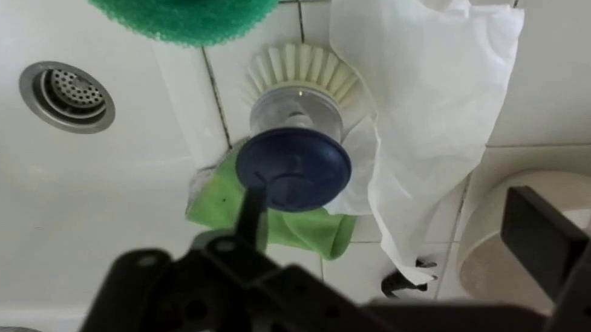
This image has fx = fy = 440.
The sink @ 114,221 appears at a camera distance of 0.688 meters.
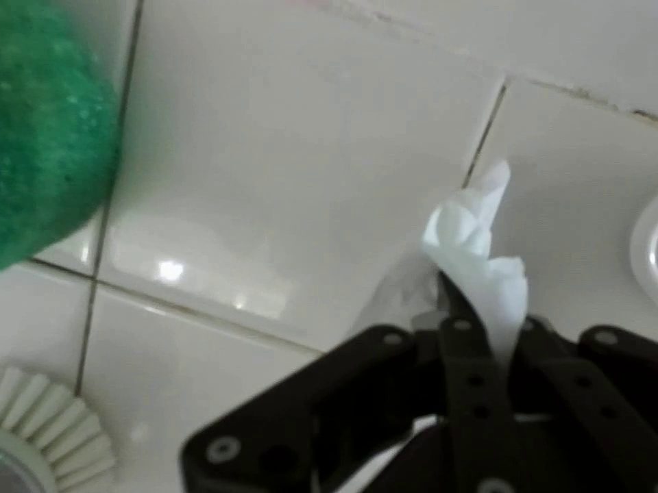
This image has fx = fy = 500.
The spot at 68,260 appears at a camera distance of 0.188 meters.
